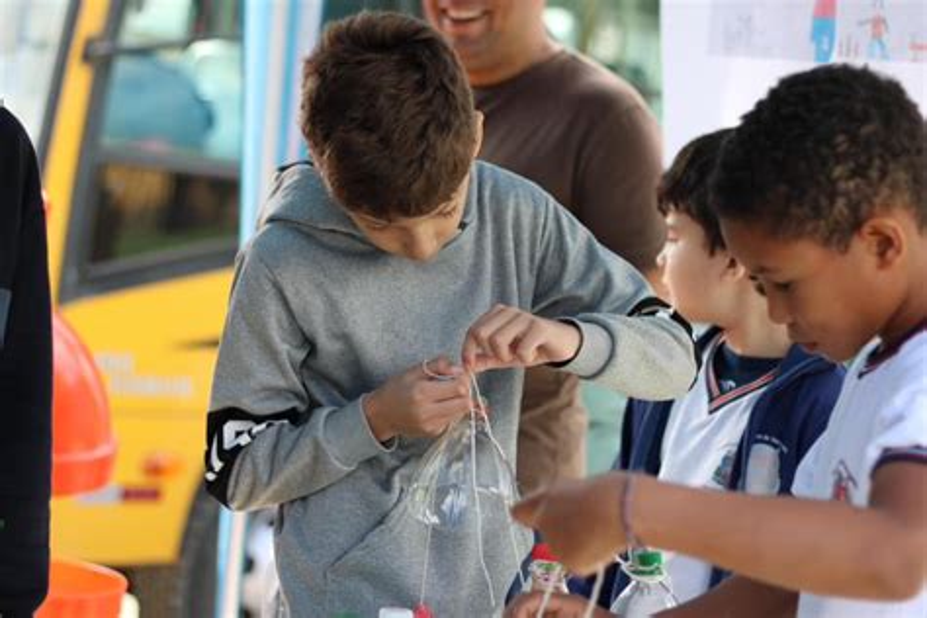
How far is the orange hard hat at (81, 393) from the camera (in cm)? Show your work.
Opposite edges: (60, 313), (59, 497)
Actual span ≈ 36.9 cm
Span in the image = √((60 − 59)² + (497 − 313)²) = 184 px
Focal length ≈ 2920 px
Depth = focal length × actual span / span in the image = 2920 × 36.9 / 184 = 585.6 cm
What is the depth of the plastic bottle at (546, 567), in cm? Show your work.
Opposite edges: (541, 541), (541, 591)
Actual span ≈ 6.9 cm
Span in the image = 591 − 541 = 50 px
Depth = focal length × actual span / span in the image = 2920 × 6.9 / 50 = 403.0 cm
